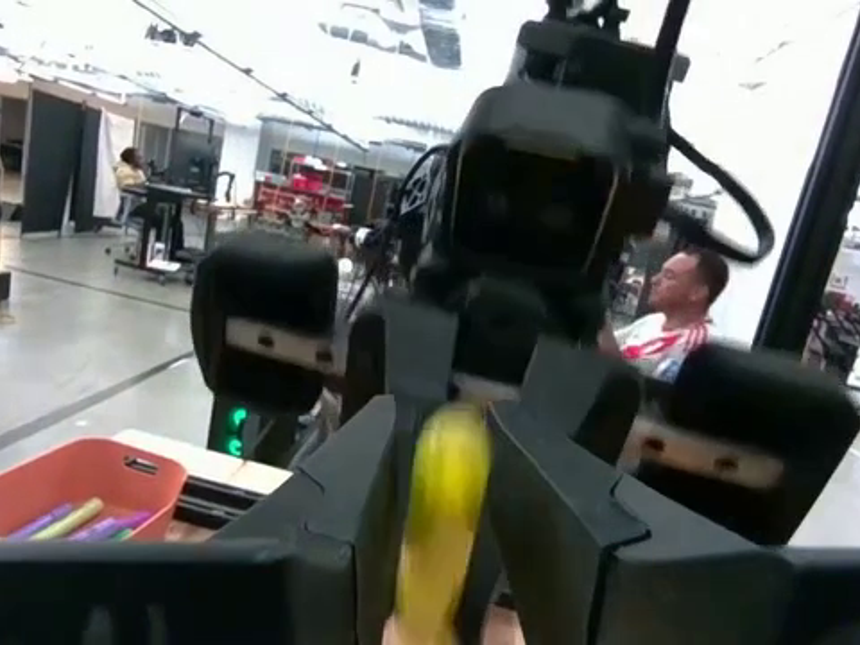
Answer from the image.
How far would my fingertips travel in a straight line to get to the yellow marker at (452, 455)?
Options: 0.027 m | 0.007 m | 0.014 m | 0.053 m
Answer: 0.027 m
